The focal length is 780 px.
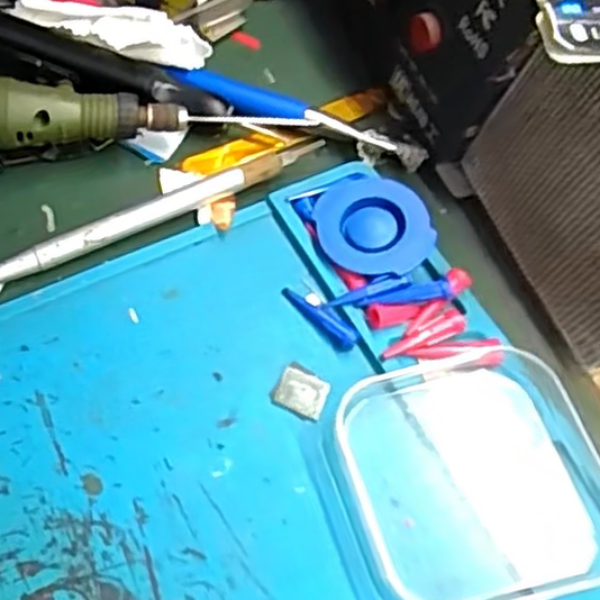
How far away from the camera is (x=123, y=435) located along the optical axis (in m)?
0.23

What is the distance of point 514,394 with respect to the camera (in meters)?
0.25

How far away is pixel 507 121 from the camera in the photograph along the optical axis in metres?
0.26

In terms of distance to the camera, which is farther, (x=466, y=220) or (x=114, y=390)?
(x=466, y=220)

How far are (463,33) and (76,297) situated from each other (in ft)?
0.48

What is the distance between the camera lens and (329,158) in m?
0.28

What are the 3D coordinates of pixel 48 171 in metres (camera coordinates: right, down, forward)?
(-0.090, -0.046, 0.267)

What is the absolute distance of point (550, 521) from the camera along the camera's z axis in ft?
0.79

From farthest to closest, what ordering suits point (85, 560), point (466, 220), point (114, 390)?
point (466, 220), point (114, 390), point (85, 560)

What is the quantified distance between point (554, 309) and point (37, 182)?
6.86 inches

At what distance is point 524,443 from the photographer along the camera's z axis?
249mm

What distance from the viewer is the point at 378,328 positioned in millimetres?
253

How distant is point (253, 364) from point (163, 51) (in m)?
0.12

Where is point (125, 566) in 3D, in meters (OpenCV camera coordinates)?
(-0.048, 0.072, 0.214)

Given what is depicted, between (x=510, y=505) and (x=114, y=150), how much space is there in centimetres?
16.9

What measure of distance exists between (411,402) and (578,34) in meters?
0.11

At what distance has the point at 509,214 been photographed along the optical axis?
27.1 centimetres

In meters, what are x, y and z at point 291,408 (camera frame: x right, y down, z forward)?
(-0.004, 0.032, 0.243)

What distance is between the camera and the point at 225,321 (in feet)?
0.83

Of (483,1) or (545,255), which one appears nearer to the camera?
(483,1)

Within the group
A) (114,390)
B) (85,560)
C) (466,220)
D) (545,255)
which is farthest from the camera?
(466,220)

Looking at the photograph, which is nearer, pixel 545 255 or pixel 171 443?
pixel 171 443

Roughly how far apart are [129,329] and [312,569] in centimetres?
8.6
